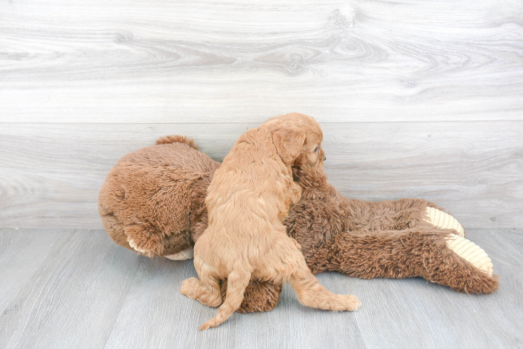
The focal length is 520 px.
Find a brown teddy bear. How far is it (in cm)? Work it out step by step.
Pixel: (316, 222)
Edges: (101, 190), (489, 260)
Size in the image = √((489 - 101)² + (260 - 190)²) = 394 px
Real size ≈ 74.6 cm
Distance = focal length × real size / size in the image = 520 × 74.6 / 394 = 98.5 cm
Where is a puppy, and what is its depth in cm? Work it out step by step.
Pixel: (258, 220)
Edges: (226, 319), (279, 116)
Size in the image = √((279 - 226)² + (319 - 116)²) = 210 px
Real size ≈ 35.2 cm
Distance = focal length × real size / size in the image = 520 × 35.2 / 210 = 87.2 cm
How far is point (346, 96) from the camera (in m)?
1.080
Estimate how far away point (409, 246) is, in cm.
97.5
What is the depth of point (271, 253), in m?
0.864
